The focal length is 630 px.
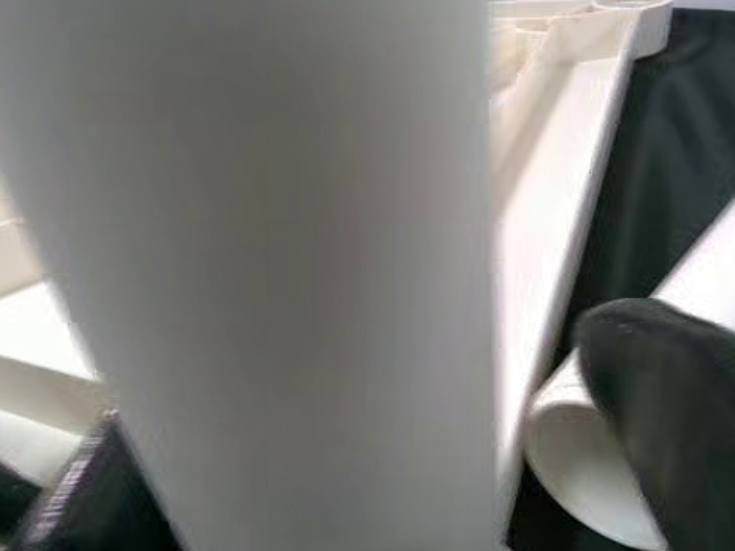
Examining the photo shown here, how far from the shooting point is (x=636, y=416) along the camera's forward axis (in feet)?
0.259

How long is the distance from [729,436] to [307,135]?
5.2cm

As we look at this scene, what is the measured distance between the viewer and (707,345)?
71 mm

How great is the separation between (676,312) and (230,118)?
0.207 feet

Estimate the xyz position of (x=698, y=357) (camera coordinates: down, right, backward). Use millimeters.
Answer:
(9, 37, -70)

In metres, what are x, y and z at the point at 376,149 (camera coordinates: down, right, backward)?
(-0.010, 0.001, -0.053)

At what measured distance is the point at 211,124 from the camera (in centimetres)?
4.9

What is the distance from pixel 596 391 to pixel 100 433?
0.065 metres

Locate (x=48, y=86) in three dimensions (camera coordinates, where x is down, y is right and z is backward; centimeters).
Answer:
(-1.4, -2.4, -4.8)

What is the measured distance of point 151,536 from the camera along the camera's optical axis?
0.205 feet

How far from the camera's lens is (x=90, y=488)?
6.1 cm

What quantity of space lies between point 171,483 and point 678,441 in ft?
0.180

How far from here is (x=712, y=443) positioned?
6.5 cm

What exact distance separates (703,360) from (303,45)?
55 millimetres

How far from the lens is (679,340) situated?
7.4 centimetres

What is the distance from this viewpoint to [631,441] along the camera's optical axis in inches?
3.18

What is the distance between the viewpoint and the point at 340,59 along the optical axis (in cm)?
4.9

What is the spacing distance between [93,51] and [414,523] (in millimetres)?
49
